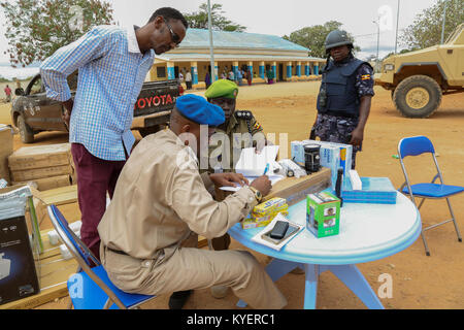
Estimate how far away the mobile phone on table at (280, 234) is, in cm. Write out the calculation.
Edges: (259, 238), (300, 227)
Real size: about 20.5 cm
Size in pixels = sqrt((300 - 259)^2 + (238 - 227)^2) = 42 px
Focal length: about 330 px
Distance = focal length * real size / size in pixels = 330 * 20.5 / 42 = 161.1 cm
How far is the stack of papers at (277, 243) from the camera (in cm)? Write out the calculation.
Edges: (251, 239), (303, 226)
Real size: about 26.3 cm
Size in pixels = sqrt((303 - 251)^2 + (239 - 226)^2) = 54 px
Distance = focal length * real size / size in pixels = 330 * 26.3 / 54 = 160.7 cm
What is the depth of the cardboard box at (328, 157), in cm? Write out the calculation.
Edges: (304, 144), (352, 150)
Real size: about 31.3 cm
Size in pixels = sqrt((352 - 304)^2 + (150 - 144)^2) = 48 px
Distance = focal length * real size / size in pixels = 330 * 31.3 / 48 = 215.2 cm
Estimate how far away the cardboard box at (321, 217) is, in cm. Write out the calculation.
Edges: (322, 191), (322, 237)
Real size: about 22.6 cm
Size in pixels = 237 - 191 = 46 px
Distance = focal length * real size / size in pixels = 330 * 22.6 / 46 = 162.1 cm
